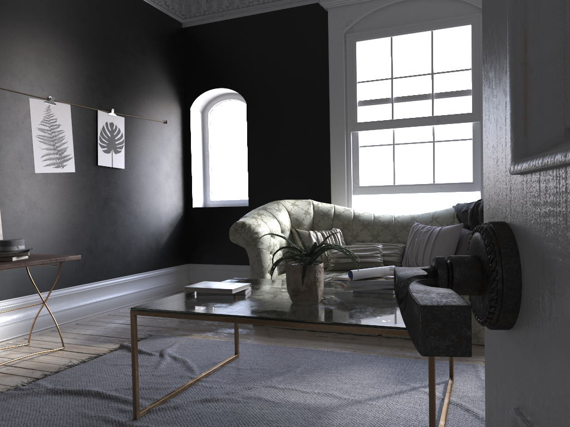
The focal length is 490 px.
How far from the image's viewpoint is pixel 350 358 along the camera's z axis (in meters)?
3.38

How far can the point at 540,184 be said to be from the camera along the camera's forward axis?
29 cm

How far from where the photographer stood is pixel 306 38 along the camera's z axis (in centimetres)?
588

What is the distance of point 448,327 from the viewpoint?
8.0 inches

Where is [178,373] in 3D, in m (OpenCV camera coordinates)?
(-0.68, 0.96, 3.13)

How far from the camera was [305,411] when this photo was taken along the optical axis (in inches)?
99.0

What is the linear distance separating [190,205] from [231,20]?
243 centimetres

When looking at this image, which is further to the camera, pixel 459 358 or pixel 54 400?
pixel 459 358

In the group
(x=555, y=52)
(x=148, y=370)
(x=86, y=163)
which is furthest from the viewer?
(x=86, y=163)

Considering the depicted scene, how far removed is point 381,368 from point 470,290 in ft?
9.78

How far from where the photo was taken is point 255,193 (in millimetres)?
6208

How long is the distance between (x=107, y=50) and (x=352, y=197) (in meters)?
3.09

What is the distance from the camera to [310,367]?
10.5 ft

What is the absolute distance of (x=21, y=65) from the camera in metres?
4.27

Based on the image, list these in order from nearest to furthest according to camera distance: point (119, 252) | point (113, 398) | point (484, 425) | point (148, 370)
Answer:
point (484, 425) → point (113, 398) → point (148, 370) → point (119, 252)

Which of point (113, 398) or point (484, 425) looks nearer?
point (484, 425)

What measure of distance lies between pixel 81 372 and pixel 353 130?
12.4 ft

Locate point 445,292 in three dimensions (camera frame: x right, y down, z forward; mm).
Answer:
(75, 32, 230)

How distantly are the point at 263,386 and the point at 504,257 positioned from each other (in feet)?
8.94

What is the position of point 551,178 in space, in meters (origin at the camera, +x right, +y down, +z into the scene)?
(0.15, -0.02, 0.27)

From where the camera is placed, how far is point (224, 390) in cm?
282

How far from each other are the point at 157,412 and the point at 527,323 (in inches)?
99.4

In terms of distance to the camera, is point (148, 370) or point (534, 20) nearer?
point (534, 20)
